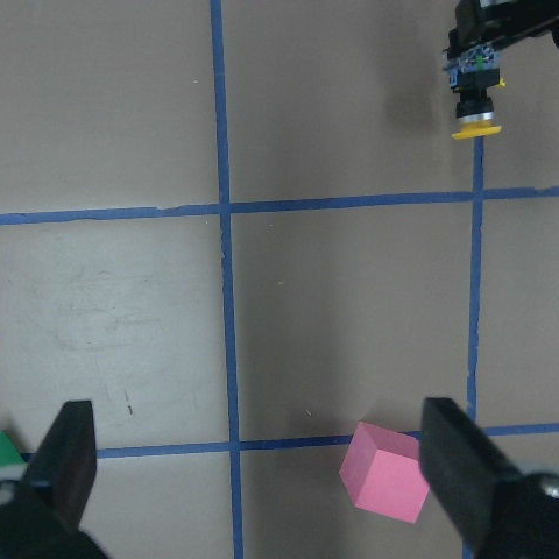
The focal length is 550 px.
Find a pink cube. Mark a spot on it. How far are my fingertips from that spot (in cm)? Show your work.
Where the fingertips would meet: at (256, 409), depth: about 15.9 cm
Pink cube: at (386, 483), depth: about 48.9 cm
Ahead = object depth - fingertip depth = 48.9 - 15.9 = 33.0 cm
Right of the fingertips: about 14.0 cm
Down from the fingertips: about 14.7 cm
Straight-line distance = sqrt(ahead^2 + right^2 + down^2) = sqrt(33.0^2 + 14.0^2 + 14.7^2) = 38.7 cm
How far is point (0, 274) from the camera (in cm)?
51.5
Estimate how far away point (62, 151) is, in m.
0.499
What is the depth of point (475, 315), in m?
0.530
